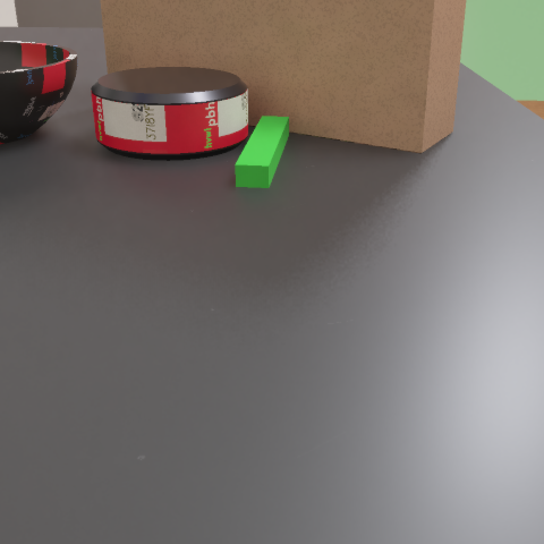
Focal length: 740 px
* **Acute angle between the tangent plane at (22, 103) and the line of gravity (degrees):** 27
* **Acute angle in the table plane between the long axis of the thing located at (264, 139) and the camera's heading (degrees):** 7
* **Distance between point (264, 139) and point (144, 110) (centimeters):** 6
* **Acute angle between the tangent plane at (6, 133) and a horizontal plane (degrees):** 41
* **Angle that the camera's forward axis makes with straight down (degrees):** 65
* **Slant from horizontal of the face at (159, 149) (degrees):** 88
